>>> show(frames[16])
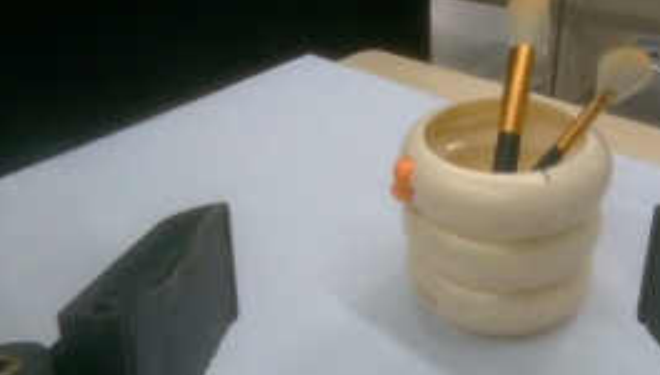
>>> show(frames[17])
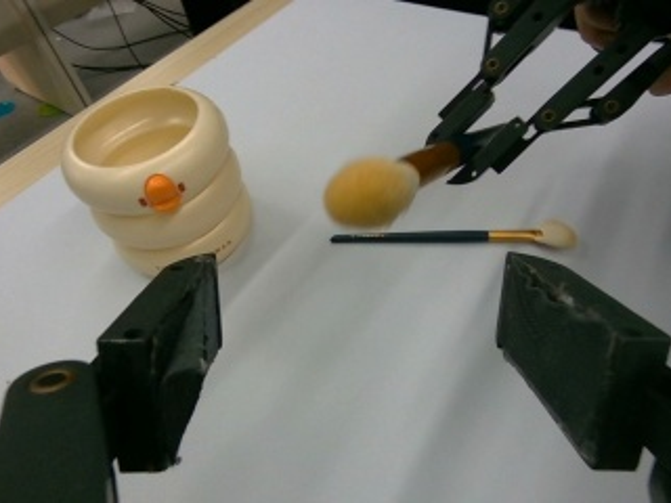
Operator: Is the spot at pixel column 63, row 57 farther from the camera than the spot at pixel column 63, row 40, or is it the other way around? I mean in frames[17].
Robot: The spot at pixel column 63, row 40 is the farther one.
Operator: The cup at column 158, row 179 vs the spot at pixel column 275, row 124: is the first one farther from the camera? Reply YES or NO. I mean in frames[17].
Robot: NO
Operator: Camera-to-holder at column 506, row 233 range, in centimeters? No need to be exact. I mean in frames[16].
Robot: I'd estimate 23 centimetres.
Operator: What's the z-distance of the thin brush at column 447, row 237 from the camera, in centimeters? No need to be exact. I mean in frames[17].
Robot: Close to 32 centimetres.
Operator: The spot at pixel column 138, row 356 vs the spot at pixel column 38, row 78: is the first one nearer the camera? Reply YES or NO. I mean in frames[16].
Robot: YES
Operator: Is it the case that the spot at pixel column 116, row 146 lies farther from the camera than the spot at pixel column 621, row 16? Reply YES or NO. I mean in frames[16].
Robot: NO
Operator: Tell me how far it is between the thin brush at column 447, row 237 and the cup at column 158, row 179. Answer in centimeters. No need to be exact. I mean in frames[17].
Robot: Best guess: 19 centimetres.
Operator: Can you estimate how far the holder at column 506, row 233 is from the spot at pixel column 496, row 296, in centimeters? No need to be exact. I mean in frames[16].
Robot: ~4 centimetres
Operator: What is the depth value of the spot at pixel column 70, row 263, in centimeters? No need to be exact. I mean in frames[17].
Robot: The depth is 34 centimetres.
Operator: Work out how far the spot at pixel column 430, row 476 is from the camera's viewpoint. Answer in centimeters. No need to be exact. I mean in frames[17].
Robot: Estimated at 23 centimetres.
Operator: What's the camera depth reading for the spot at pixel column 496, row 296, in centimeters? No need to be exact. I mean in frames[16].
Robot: Depth: 26 centimetres.
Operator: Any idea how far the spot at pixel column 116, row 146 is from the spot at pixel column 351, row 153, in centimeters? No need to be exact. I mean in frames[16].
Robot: That's roughly 22 centimetres.
